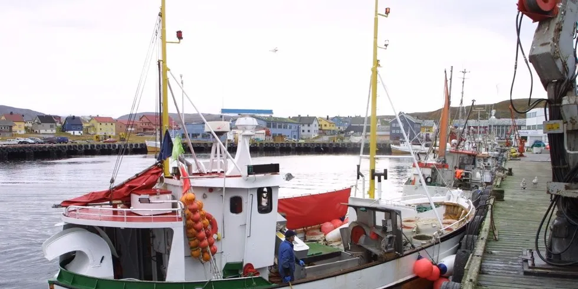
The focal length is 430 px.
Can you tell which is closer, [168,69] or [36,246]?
[168,69]

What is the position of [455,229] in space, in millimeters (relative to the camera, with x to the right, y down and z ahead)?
(4937, 2517, 12641)

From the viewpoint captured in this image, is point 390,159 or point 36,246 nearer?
point 36,246

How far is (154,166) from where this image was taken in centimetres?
970

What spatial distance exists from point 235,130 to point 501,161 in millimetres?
33606

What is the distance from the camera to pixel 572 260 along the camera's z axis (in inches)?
305

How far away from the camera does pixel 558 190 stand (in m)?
7.04

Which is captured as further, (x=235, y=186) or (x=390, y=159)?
(x=390, y=159)

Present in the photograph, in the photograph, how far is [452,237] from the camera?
12242 mm

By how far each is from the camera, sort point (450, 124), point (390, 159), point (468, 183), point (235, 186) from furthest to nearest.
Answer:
point (390, 159) > point (450, 124) > point (468, 183) > point (235, 186)

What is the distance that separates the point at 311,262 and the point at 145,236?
3.96 m

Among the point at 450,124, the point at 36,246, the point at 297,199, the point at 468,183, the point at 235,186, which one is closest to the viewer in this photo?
the point at 235,186

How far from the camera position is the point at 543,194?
18141 millimetres

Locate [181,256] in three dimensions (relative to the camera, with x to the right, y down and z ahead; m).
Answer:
(-2.09, 2.19, 8.29)

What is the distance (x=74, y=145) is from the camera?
7431 cm

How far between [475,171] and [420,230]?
51.9 ft

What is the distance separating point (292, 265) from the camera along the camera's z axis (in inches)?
337

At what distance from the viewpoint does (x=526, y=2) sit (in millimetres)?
6926

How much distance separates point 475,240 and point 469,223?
1055 mm

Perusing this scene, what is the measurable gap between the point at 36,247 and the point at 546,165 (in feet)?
116

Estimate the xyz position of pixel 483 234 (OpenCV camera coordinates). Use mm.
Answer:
(4854, 2240, 10586)

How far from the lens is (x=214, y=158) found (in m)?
10.9

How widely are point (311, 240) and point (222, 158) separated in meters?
3.96
